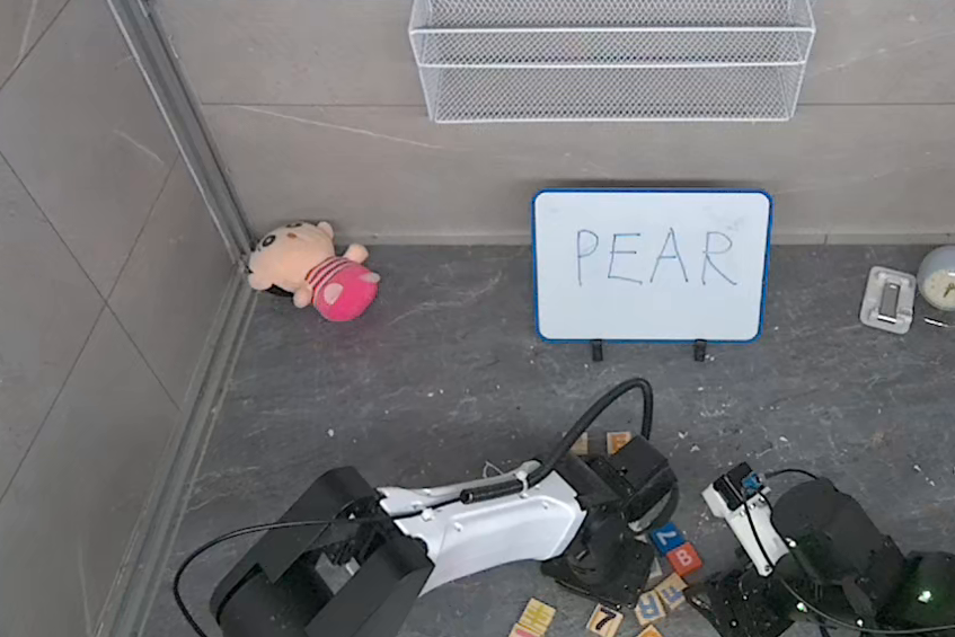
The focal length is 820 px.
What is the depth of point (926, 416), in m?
1.05
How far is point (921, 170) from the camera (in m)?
1.18
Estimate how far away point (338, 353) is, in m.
1.11
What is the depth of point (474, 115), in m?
0.97
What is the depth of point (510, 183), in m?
1.19
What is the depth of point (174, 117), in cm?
105.8
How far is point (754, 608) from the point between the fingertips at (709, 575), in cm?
10.6
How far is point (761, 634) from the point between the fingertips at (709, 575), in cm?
11.0
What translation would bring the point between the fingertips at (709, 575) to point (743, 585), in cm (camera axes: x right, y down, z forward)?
1.5, -2.5, -10.6
